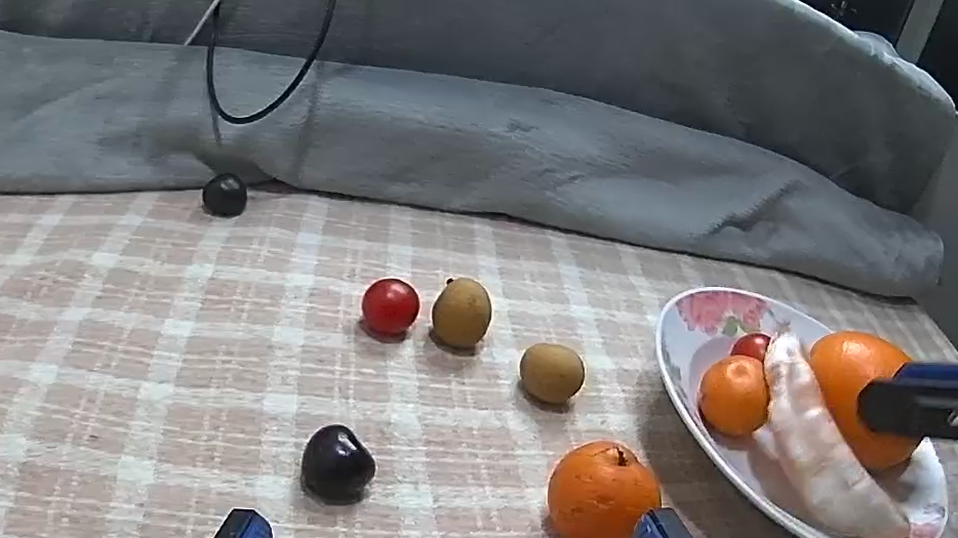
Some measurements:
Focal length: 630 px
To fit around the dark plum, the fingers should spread 25 millimetres.
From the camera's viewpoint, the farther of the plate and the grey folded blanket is the grey folded blanket.
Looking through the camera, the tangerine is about 198 millimetres away.
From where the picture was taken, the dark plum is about 202 millimetres away.
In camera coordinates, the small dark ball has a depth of 314 millimetres.
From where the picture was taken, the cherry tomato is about 269 millimetres away.
